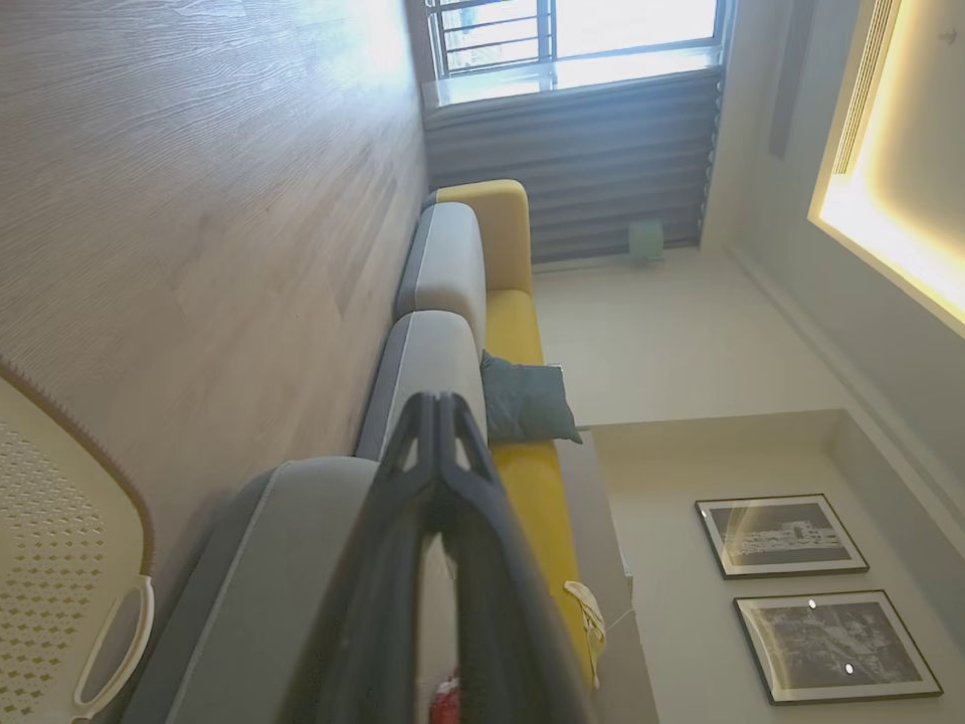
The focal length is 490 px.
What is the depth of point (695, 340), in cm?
301.5
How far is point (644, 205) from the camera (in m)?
3.608
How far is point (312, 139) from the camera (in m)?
1.340
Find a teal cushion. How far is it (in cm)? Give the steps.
Location: (527, 408)
Edge pixels: (530, 441), (531, 366)
Apparent size = √((531 - 530)² + (441 - 366)²) = 75 px
Real size ≈ 34.0 cm
Depth = focal length × real size / apparent size = 490 × 34.0 / 75 = 222.1 cm
